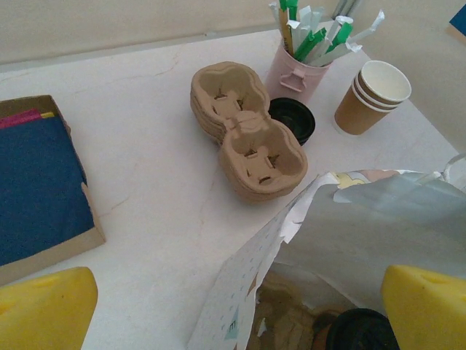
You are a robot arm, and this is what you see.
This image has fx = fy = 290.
> What translation of the gripper, in its own frame, lands the fingertips on the takeout coffee at pixel x=360, y=332? [millimeters] Use signs: + is left and up and forward.
-114, -169, 103
> Still short of the loose black lid at pixel x=291, y=120 after the jaws advance 900 mm straight ahead?
no
> How far should the hand move laterally to line up with the loose black lid at pixel x=291, y=120? [millimeters] Use signs: + is left.
-96
